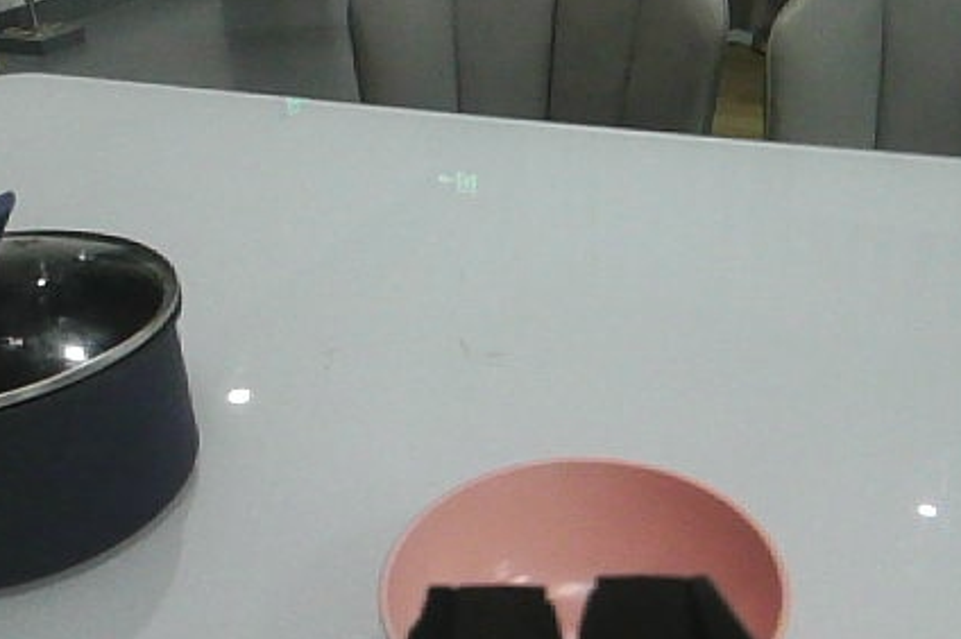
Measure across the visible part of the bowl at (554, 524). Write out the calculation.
Real size ≈ 13.0 cm
Opposite edges: (388, 558), (778, 558)
Size in pixels = 778 - 388 = 390 px
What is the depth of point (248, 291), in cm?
68.8
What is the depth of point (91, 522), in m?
0.452
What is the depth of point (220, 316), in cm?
65.7
